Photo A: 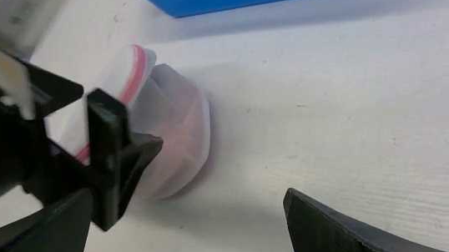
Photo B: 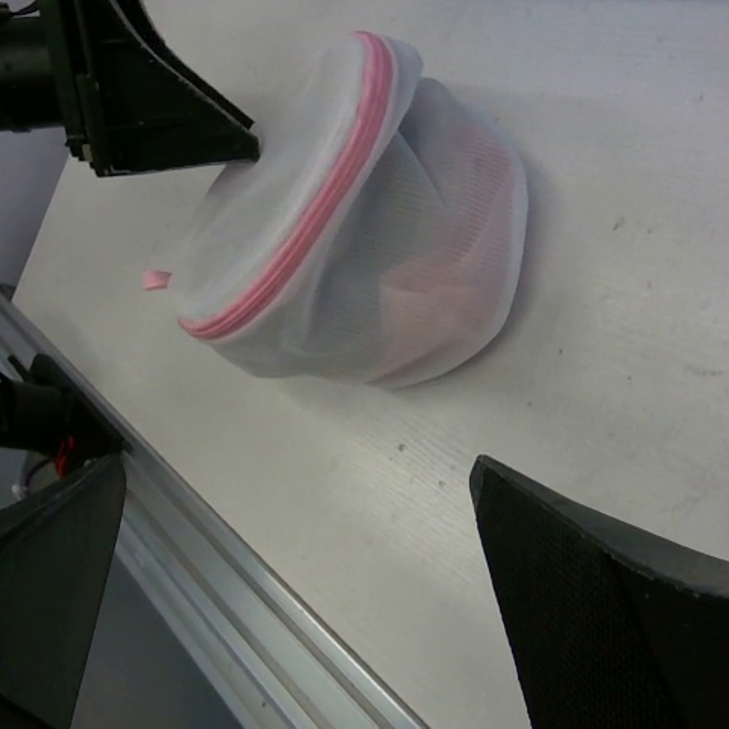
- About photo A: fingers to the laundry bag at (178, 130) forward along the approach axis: 15.3 centimetres.
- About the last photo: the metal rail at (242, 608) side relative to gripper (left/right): Left.
